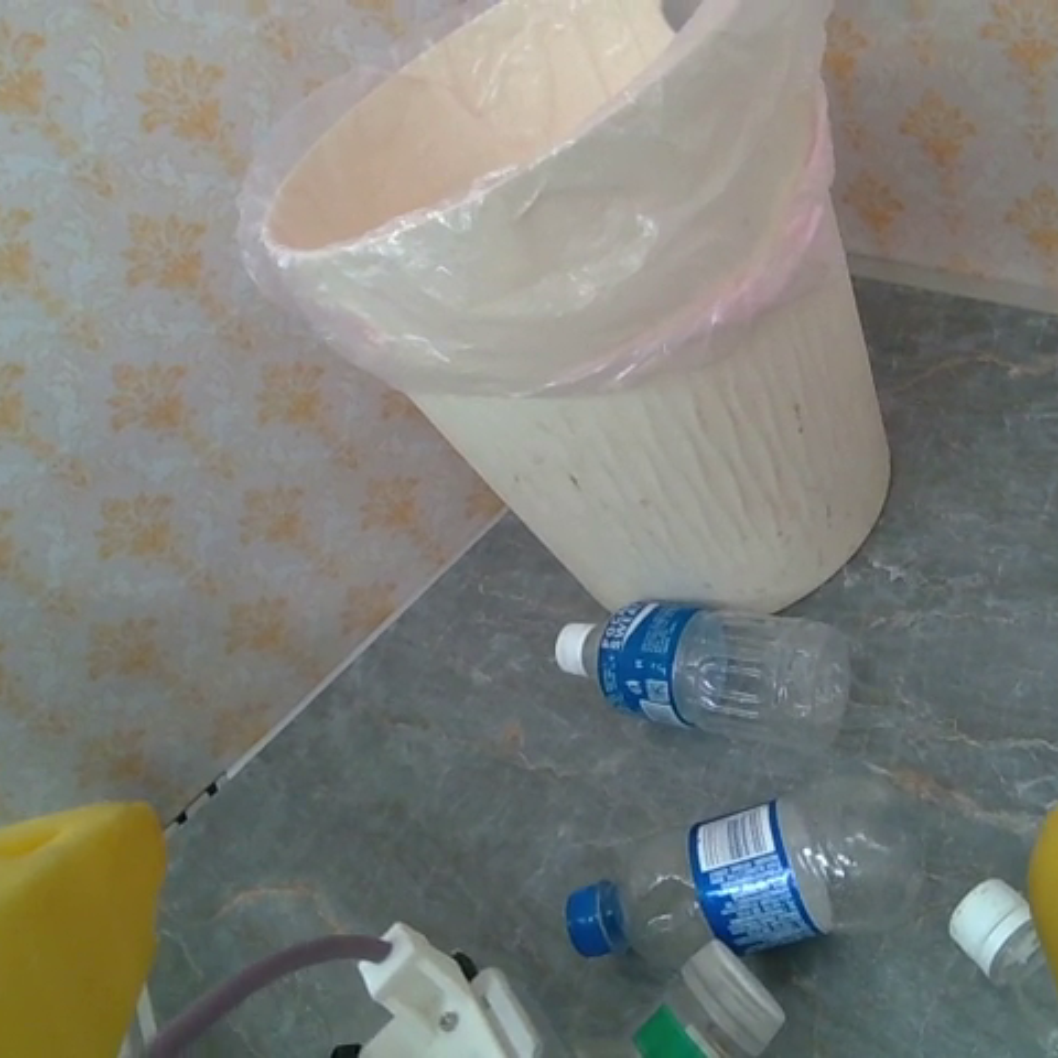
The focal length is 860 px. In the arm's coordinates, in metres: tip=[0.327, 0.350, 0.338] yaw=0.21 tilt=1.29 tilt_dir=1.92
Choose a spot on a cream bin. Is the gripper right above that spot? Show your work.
Cream bin: at (633, 417)
Going straight down, the gripper lands: below the picture
Gap right in the picture ≈ -0.048 m
Gap up in the picture ≈ 0.261 m
Picture right, in the arm's axes = (cos(yaw), sin(yaw)) = (cos(0.21), sin(0.21)) = (0.978, 0.208)
Picture up, in the arm's axes = (-sin(yaw), cos(yaw)) = (-0.208, 0.978)
Move = gap right × picture right + gap up × picture up = -0.048 × (0.978, 0.208) + 0.261 × (-0.208, 0.978) = (-0.101, 0.245) m
Target = tip + move = (0.327, 0.350) + (-0.101, 0.245) = (0.226, 0.595) m
Distance to move = √((-0.101)² + 0.245²) = 0.265 m
Lined up (within 0.02 m)? 0.265 ≥ 0.02, so no
